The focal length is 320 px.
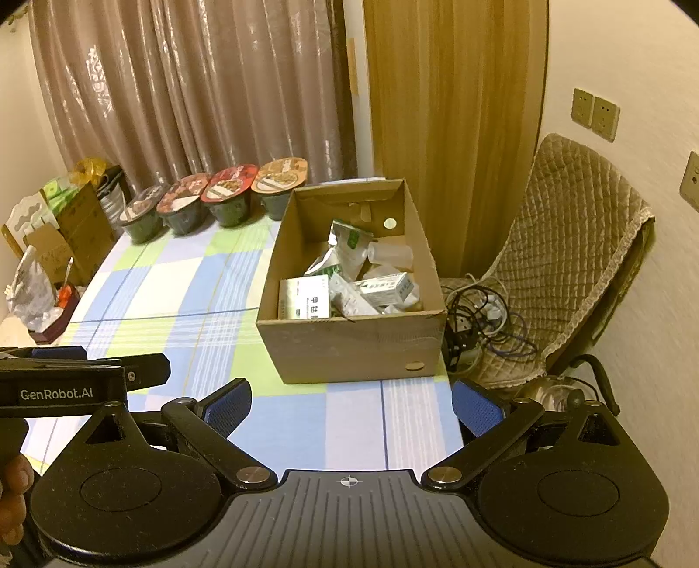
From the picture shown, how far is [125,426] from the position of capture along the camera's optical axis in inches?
2.53

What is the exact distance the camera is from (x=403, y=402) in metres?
0.41

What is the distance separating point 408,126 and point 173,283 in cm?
69.4

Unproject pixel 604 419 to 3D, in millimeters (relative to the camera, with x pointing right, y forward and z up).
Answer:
(71, 66, -32)

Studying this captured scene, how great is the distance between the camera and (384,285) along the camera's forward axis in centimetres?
45.9

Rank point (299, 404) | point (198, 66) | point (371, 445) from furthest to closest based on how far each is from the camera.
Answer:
point (198, 66), point (299, 404), point (371, 445)

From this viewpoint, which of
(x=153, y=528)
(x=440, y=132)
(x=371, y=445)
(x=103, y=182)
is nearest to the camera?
(x=153, y=528)

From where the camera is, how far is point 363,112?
969 millimetres

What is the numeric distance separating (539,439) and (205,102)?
1.84m

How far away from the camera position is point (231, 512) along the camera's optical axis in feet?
0.15

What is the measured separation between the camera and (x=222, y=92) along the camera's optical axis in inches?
51.16

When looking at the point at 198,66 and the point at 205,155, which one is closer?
the point at 198,66

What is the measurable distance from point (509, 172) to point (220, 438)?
1047 millimetres

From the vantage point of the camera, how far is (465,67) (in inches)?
25.17

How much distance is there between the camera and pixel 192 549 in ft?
0.12

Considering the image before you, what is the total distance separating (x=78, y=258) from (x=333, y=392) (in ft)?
4.55

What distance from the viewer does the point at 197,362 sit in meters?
0.49

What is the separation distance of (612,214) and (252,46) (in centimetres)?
160.9

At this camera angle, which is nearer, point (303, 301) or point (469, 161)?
point (303, 301)

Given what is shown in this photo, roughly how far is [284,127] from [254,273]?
122.7 cm

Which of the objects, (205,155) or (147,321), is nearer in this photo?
(147,321)

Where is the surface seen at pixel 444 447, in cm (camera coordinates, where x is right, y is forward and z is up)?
(11.6, 36.1, -17.7)

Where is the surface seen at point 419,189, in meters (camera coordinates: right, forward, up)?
(0.207, 0.905, 0.333)
